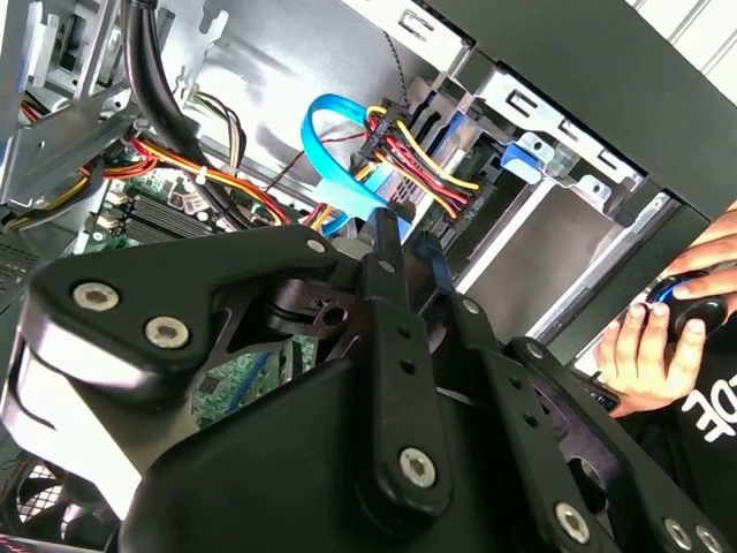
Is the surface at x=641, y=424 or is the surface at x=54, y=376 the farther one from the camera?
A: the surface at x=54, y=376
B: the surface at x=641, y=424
B: the surface at x=641, y=424
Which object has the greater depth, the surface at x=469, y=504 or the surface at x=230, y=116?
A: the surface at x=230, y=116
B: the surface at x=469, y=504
A: the surface at x=230, y=116
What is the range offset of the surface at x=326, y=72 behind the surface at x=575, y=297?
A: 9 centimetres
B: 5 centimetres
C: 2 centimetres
A: 9 centimetres
